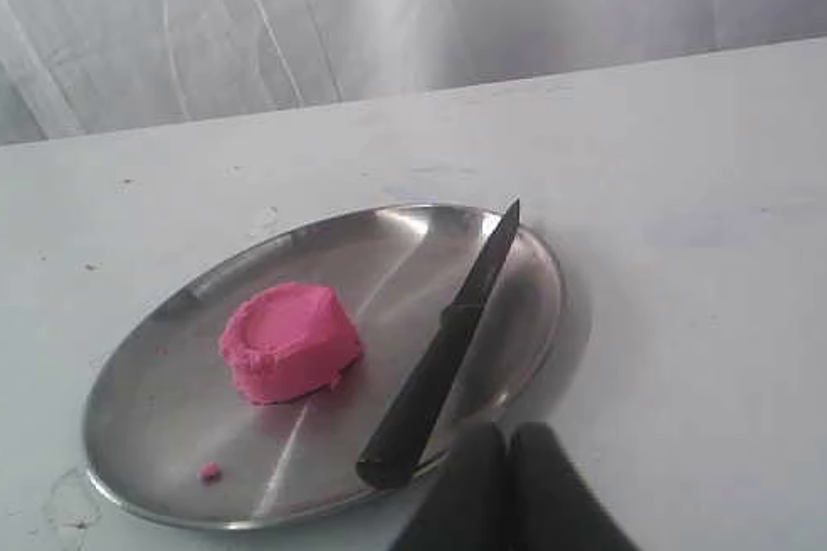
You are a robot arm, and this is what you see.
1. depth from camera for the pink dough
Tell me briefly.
That's 0.425 m.
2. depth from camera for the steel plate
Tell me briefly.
Maybe 0.460 m.
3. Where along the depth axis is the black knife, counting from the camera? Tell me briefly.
About 0.392 m.
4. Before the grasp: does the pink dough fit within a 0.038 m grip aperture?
no
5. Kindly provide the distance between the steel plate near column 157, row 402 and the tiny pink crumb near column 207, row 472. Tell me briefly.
It's about 0.085 m.
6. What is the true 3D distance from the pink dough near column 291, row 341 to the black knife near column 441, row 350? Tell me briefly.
0.085 m
